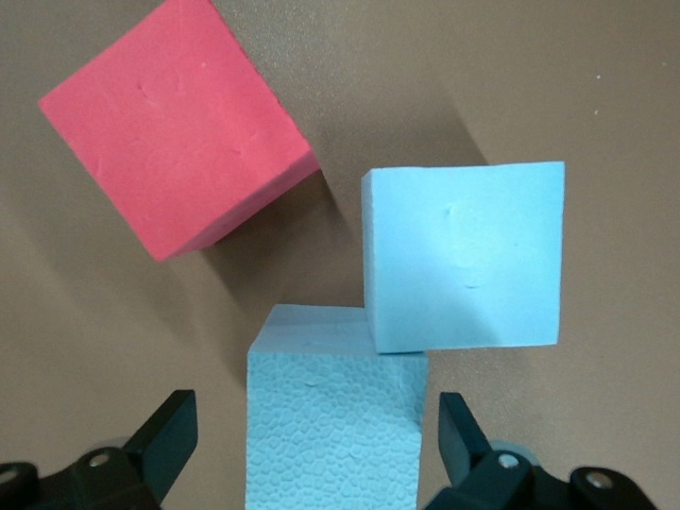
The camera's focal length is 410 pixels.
After the wrist spins the camera half a turn around its viewing axis, where would the pink block near (171, 117) be relative to the light blue block near (336, 406): left or right?

right

Seen from the camera, is the motion left or right when the hand shifts sideways from where the pink block near (171, 117) is to where the light blue block near (336, 406) is?

right

